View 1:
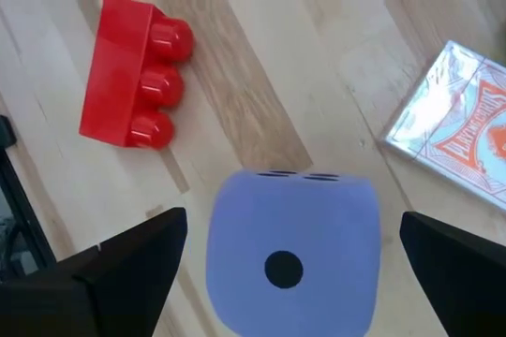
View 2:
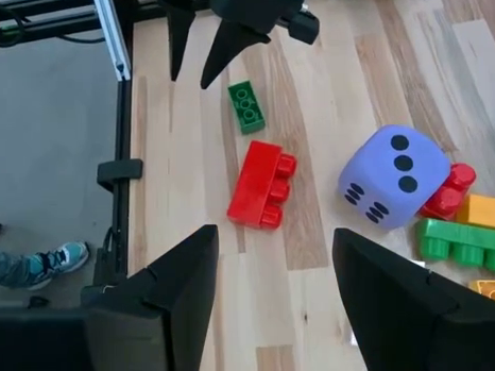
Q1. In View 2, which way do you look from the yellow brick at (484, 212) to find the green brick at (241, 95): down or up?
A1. up

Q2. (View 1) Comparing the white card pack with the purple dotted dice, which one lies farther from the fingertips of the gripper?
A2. white card pack

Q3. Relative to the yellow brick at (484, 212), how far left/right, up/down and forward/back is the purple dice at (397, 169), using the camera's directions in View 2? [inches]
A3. 3.9 to the left, 1.7 up and 0.9 back

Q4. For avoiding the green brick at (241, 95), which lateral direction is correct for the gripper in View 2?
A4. right

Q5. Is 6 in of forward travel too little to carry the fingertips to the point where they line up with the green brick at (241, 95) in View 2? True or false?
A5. true

